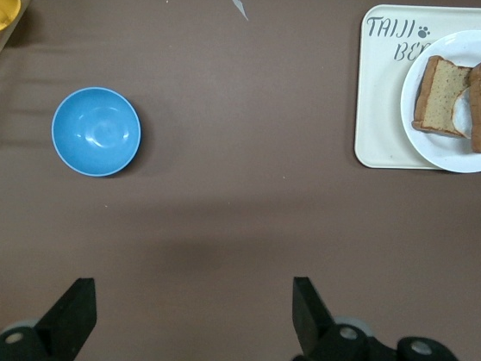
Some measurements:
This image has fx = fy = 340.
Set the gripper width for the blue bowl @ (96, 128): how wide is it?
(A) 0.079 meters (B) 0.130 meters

B

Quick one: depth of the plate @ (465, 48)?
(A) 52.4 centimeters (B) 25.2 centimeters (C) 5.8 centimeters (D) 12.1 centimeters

A

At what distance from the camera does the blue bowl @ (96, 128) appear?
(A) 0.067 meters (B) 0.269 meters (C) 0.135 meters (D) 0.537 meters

D

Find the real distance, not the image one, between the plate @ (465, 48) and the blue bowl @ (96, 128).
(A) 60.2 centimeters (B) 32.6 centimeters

A

